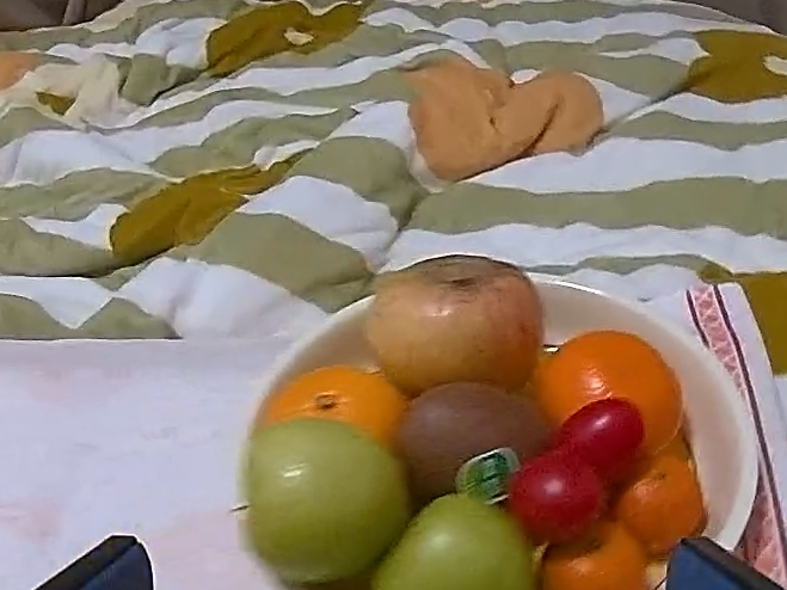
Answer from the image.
Query: Which way along the image's horizontal axis does the apple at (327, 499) need to go to meet the kiwi? Pick left or right.
a) left b) right
Result: b)
Query: Is the apple over 13 cm across?
a) Yes b) No
Result: b)
